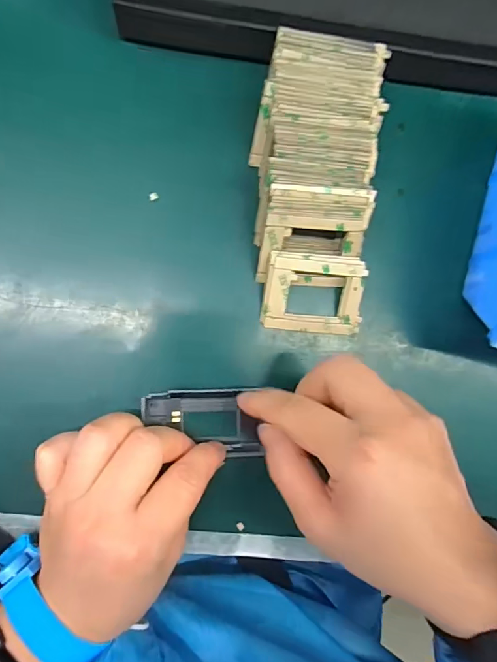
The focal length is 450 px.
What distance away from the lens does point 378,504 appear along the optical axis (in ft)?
0.599

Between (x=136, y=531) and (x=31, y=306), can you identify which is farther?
(x=31, y=306)

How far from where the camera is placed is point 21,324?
0.238 metres

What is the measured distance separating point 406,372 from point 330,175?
4.67 inches

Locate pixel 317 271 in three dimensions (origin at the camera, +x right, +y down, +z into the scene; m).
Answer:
(0.037, -0.031, 0.255)

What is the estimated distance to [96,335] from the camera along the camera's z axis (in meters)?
0.247

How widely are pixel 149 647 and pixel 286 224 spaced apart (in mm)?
236

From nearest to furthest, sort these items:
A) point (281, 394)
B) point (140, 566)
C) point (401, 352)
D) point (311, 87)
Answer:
point (140, 566), point (281, 394), point (311, 87), point (401, 352)

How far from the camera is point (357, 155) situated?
24.5 centimetres

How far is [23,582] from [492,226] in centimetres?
31.0

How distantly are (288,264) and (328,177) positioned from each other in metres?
0.046

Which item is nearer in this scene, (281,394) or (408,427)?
(408,427)

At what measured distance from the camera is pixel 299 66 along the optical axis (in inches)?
9.42

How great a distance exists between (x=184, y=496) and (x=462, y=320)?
0.194 metres

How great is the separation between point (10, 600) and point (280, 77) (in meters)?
0.290

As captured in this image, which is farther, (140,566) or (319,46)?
(319,46)

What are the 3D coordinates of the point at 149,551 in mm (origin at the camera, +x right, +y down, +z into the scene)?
(-43, 96, 185)

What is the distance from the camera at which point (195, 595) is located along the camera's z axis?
264mm

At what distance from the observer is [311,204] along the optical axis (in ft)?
0.785

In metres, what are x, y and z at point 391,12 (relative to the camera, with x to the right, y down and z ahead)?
(0.070, -0.157, 0.254)

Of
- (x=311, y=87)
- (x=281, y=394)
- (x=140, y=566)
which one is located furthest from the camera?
(x=311, y=87)

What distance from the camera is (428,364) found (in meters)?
0.278

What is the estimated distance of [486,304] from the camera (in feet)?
0.832
